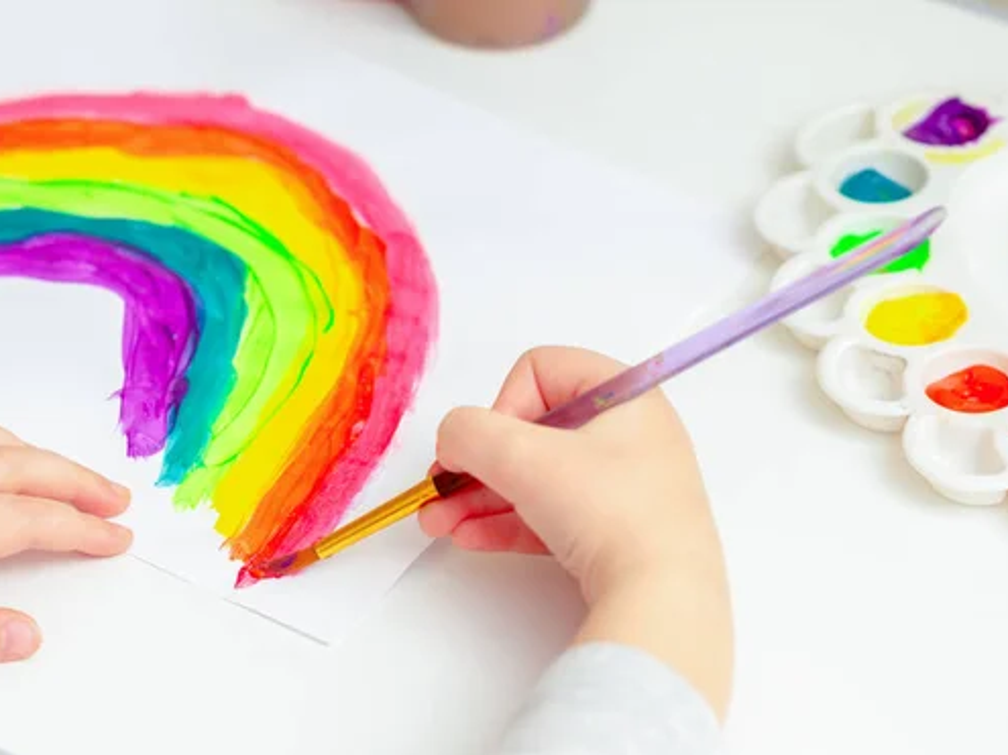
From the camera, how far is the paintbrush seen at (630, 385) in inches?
21.2
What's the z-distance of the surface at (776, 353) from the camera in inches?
23.8
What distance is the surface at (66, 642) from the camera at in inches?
21.3
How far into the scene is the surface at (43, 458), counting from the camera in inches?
22.2
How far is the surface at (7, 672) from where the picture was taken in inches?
21.0
